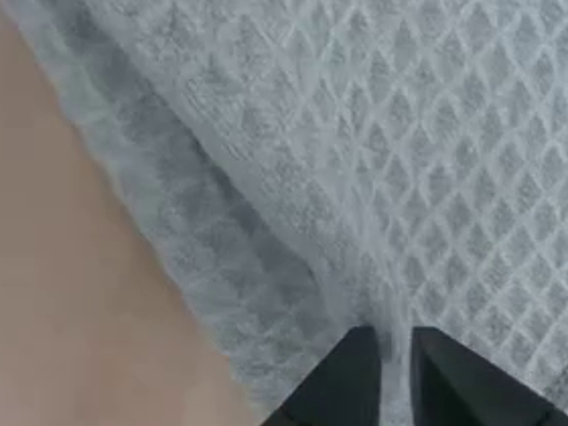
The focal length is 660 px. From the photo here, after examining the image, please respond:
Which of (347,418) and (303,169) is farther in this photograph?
(303,169)

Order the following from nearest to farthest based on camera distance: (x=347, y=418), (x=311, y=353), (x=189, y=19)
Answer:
(x=347, y=418), (x=189, y=19), (x=311, y=353)

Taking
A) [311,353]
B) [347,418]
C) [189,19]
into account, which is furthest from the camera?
[311,353]

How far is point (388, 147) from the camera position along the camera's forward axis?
0.373 feet

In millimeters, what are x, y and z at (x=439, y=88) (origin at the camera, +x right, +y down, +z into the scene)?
(27, -22, 113)

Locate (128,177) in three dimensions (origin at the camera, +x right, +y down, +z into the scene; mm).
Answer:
(-24, -5, 105)

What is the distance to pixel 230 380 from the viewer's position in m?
0.123

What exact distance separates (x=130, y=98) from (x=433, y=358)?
5.9 cm

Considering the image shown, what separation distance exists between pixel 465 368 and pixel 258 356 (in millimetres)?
45

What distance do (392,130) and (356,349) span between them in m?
0.041

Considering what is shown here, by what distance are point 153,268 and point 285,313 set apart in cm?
2.4

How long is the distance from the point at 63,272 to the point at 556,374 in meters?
0.104

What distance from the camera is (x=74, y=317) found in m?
0.112

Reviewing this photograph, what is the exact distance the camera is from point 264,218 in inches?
4.37

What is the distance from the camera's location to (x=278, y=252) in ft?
0.375

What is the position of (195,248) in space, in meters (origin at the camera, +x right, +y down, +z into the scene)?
(-0.014, 0.006, 0.110)

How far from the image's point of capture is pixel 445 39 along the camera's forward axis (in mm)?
111

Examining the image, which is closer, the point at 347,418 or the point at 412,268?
the point at 347,418

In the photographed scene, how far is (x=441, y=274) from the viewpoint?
0.123 m

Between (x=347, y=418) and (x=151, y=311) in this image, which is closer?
(x=347, y=418)

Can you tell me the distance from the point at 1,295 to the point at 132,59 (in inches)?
1.73

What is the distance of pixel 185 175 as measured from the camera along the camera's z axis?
0.350ft

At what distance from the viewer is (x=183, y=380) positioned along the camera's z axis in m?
0.120
